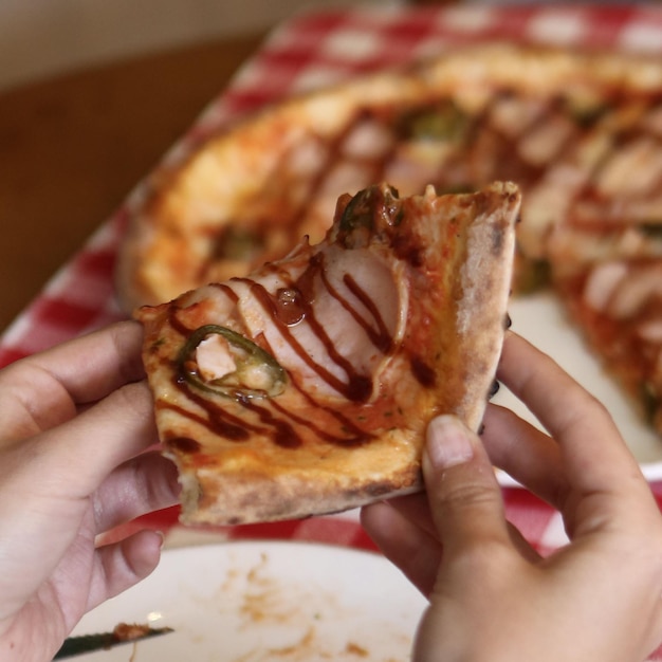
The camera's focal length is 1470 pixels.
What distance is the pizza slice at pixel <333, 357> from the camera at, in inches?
16 in.
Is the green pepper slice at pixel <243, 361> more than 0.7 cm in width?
yes
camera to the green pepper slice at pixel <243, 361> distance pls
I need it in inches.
Roughly 16 in.
